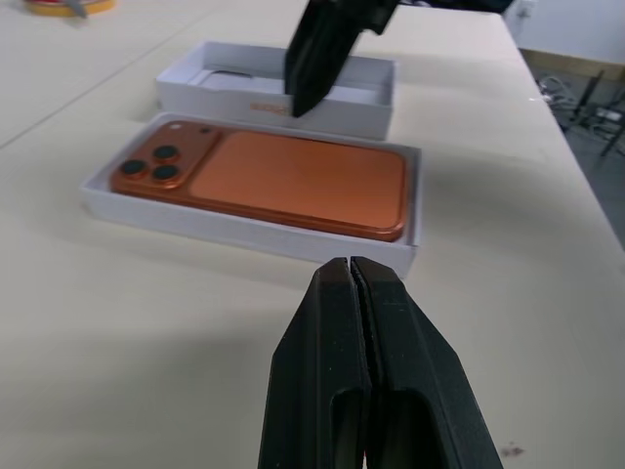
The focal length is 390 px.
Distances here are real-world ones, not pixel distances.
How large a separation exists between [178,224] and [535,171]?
242 millimetres

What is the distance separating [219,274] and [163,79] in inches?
7.02

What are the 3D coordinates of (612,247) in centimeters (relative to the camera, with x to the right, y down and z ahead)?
(17.1, 0.6, 21.7)

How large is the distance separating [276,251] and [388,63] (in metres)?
0.220

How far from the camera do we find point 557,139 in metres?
0.305

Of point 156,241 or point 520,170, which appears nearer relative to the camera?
point 156,241

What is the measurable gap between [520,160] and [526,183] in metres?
0.028

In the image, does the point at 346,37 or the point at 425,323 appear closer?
the point at 425,323

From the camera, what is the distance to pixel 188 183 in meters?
0.204

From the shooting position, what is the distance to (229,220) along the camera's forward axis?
0.629 ft

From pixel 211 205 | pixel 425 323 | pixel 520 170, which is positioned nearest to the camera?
pixel 425 323

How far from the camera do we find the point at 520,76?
0.393 metres

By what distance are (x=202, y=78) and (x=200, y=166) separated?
0.167 meters

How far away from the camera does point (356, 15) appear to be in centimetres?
21.9

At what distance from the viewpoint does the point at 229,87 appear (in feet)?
1.086

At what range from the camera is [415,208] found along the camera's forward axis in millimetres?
205

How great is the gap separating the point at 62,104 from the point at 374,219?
277mm

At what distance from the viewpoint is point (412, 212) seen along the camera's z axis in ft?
0.675

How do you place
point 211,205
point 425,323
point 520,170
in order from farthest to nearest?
1. point 520,170
2. point 211,205
3. point 425,323

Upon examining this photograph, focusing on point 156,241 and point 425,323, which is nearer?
point 425,323

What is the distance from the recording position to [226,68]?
0.351 metres

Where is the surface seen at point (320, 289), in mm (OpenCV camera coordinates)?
(2, 10, 75)

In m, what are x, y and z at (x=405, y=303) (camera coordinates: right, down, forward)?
(0.017, 0.012, 0.072)
